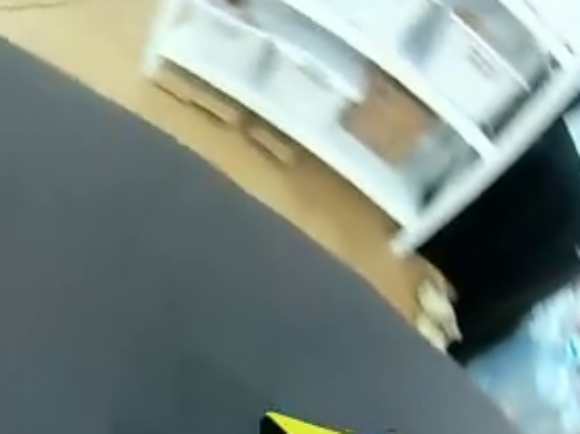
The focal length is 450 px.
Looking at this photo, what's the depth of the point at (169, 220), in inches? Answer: 11.7 in
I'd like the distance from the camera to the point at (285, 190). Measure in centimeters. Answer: 151.5 cm
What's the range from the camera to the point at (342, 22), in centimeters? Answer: 118.0 cm
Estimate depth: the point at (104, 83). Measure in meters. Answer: 1.404 m
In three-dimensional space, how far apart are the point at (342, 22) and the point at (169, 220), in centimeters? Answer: 106.9 cm
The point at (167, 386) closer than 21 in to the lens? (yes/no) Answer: yes
